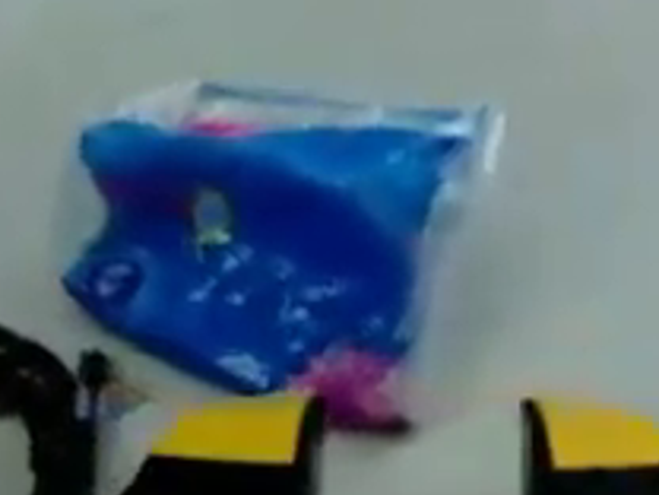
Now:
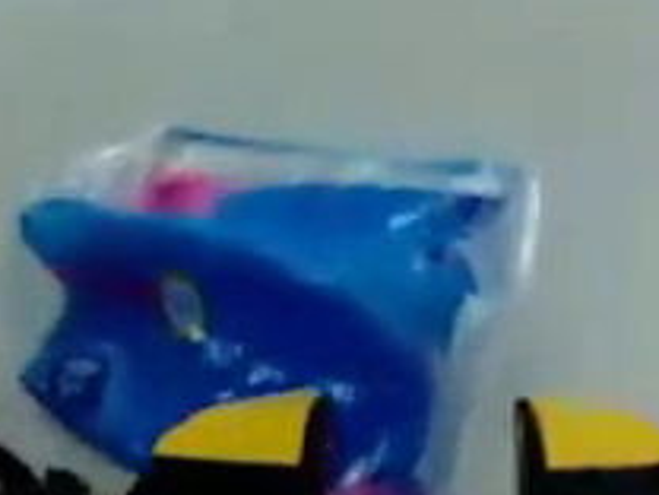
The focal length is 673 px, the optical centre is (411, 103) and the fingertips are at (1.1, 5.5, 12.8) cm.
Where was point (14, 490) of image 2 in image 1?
[49, 378]
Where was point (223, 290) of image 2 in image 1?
[249, 202]
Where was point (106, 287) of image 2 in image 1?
[144, 203]
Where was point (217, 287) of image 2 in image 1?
[244, 199]
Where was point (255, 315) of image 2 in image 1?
[274, 221]
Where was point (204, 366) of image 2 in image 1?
[226, 267]
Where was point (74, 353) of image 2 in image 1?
[112, 259]
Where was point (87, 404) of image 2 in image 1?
[120, 302]
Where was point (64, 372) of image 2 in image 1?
[102, 276]
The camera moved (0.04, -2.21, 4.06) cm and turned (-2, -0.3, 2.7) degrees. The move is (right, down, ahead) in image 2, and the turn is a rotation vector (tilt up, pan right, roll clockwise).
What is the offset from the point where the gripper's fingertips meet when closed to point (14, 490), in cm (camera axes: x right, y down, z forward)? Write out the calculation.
In image 1: (49, 378)
Lens distortion: too large to triangulate
Estimated depth ≈ 14.2 cm
Right of the camera ≈ -11.2 cm
Down from the camera ≈ 10.9 cm
Offset = (right, down, depth) − fingertips = (-11.2, 10.9, 14.2) − (1.1, 5.5, 12.8) = (-12.3, 5.4, 1.4) cm
Would the fingertips close on that exact spot? no
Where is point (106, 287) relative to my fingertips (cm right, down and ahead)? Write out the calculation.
In image 1: (144, 203)
Lens distortion: too large to triangulate
Estimated depth ≈ 16.7 cm
Right of the camera ≈ -8.4 cm
Down from the camera ≈ 5.1 cm
Offset = (right, down, depth) − fingertips = (-8.4, 5.1, 16.7) − (1.1, 5.5, 12.8) = (-9.5, -0.4, 3.9) cm
Would the fingertips close on that exact spot? no
